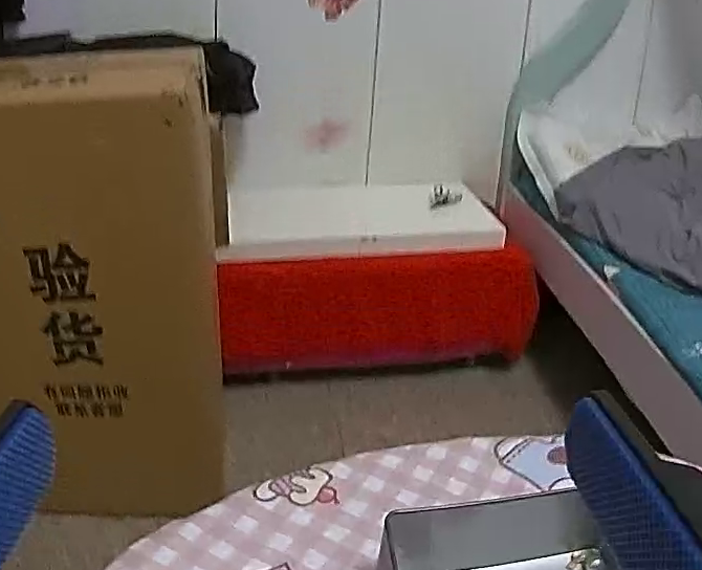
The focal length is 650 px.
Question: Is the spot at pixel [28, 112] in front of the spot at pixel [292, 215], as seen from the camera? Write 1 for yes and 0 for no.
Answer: 1

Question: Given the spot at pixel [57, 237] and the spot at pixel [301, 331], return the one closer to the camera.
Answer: the spot at pixel [57, 237]

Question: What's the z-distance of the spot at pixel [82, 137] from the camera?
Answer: 796 mm

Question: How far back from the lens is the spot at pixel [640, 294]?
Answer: 1176 mm

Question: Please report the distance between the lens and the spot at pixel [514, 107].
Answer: 1620 mm

